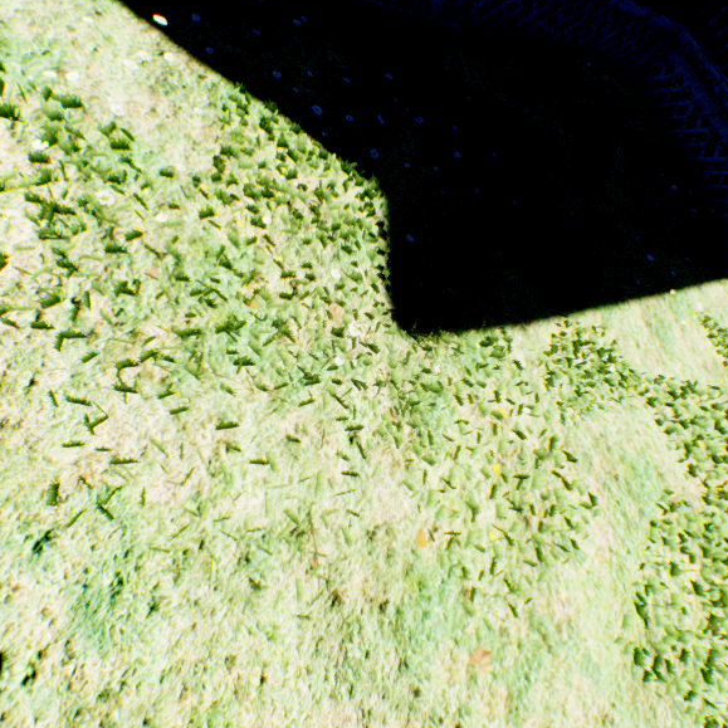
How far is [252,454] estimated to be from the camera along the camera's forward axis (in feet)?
7.43

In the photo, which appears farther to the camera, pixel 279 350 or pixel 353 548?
pixel 279 350

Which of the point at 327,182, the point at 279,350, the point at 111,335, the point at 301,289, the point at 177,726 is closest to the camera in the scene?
the point at 177,726

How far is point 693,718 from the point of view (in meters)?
2.85

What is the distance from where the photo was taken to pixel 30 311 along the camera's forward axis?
205 cm

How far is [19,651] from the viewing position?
5.30 feet

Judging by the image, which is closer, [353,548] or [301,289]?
[353,548]

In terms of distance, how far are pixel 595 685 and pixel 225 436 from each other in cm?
290

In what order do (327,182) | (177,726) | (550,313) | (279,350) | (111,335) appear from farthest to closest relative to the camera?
(550,313)
(327,182)
(279,350)
(111,335)
(177,726)

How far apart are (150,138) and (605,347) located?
4.67m

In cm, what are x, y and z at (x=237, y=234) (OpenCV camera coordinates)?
(-82, -83, 259)

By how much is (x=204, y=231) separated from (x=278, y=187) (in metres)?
0.66

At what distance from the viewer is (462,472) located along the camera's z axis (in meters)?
2.81

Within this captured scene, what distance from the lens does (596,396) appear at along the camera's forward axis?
161 inches

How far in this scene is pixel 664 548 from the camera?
3.34m

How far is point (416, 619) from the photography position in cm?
232

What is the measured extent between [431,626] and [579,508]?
166 cm

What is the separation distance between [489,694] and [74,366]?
2946 millimetres

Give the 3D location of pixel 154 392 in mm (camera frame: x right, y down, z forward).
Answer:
(-1131, 156, 2159)

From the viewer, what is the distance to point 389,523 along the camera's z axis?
246 cm

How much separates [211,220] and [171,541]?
74.8 inches

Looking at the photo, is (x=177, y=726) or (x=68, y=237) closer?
(x=177, y=726)

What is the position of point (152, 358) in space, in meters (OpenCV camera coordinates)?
(-1.17, -0.03, 2.22)
